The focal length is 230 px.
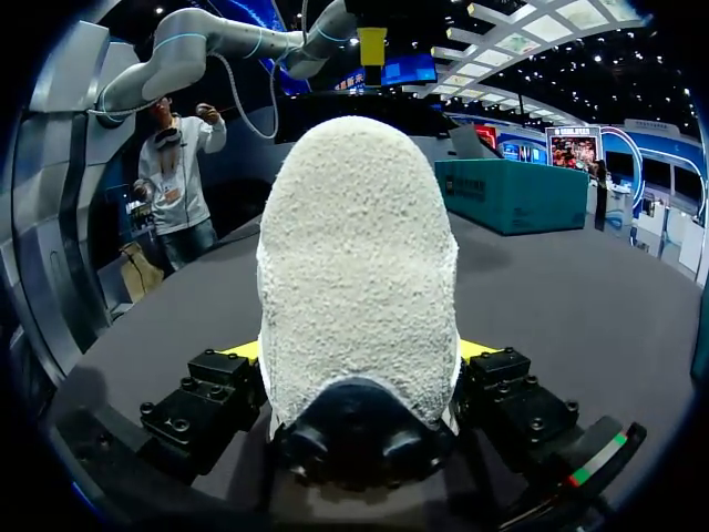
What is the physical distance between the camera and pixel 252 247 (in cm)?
43.5

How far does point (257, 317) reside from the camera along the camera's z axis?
0.21 m

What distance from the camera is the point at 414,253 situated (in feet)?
0.22

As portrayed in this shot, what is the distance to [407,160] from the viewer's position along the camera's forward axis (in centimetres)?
7.0

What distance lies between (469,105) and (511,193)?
594.9 cm

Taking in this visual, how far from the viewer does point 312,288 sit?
65 millimetres

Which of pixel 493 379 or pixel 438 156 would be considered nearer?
pixel 493 379

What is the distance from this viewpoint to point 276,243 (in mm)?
69

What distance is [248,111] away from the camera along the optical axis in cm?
217.8

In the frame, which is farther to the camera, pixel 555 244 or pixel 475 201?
pixel 475 201

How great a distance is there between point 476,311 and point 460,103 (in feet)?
20.05

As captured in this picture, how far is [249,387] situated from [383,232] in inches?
3.02

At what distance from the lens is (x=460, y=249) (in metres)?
0.33

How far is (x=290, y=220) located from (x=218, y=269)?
33.9cm

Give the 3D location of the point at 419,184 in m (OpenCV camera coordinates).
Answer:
(0.019, -0.022, 0.070)

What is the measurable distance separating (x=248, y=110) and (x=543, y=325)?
3090 mm

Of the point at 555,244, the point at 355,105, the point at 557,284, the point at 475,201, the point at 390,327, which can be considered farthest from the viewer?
the point at 355,105

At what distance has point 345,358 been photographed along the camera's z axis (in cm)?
6.0

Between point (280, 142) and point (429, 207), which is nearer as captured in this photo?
point (429, 207)

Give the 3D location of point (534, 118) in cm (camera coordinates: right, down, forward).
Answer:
(487.2, -381.9, 431.6)

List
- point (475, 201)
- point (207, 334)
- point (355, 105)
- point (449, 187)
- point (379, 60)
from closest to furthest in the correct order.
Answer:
1. point (379, 60)
2. point (207, 334)
3. point (475, 201)
4. point (449, 187)
5. point (355, 105)

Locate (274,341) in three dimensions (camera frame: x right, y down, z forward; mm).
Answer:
(-26, 27, 65)
